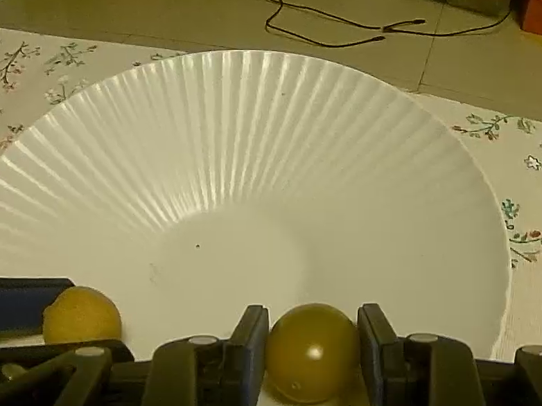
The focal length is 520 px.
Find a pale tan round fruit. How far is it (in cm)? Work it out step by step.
Pixel: (314, 341)
Endpoints: (311, 303), (311, 403)
Size in pixels = 403 - 303 = 100 px
Actual size ~ 2.9 cm
Depth = focal length * actual size / size in pixels = 520 * 2.9 / 100 = 15.1 cm
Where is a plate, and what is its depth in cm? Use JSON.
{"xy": [195, 188], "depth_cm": 22.9}
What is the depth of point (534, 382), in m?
0.077
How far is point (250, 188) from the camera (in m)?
0.229
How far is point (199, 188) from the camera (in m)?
0.229
